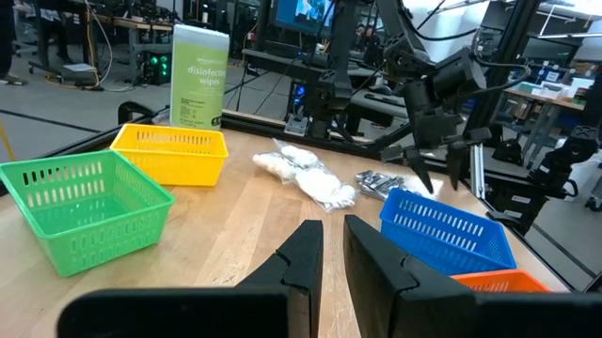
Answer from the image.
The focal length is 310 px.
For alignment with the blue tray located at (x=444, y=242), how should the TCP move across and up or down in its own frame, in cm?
15.1 centimeters right, then 13.9 centimeters down
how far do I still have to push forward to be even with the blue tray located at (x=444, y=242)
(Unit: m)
around 0.203 meters
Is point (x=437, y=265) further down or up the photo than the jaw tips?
down
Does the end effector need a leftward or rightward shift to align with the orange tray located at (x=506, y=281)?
right
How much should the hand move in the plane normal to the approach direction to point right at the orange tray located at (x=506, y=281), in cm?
20.3 centimeters right, then 16.1 centimeters down
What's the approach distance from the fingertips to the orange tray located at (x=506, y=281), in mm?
around 163 millimeters
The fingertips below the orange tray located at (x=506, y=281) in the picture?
no
